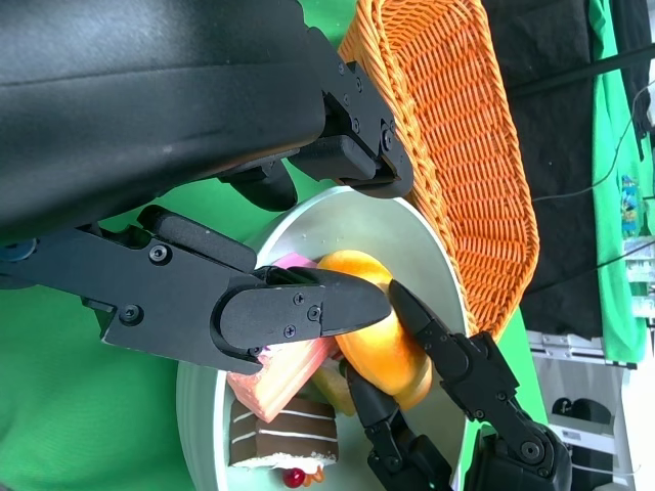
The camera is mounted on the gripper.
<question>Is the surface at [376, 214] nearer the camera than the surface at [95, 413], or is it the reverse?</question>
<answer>surface at [95, 413]</answer>
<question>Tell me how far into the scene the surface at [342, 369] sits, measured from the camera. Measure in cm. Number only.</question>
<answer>25.4</answer>
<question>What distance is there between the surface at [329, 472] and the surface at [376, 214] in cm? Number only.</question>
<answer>17.4</answer>
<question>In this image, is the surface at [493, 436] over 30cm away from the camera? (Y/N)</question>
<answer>N</answer>
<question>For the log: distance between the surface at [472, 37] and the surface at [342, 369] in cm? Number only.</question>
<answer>32.4</answer>
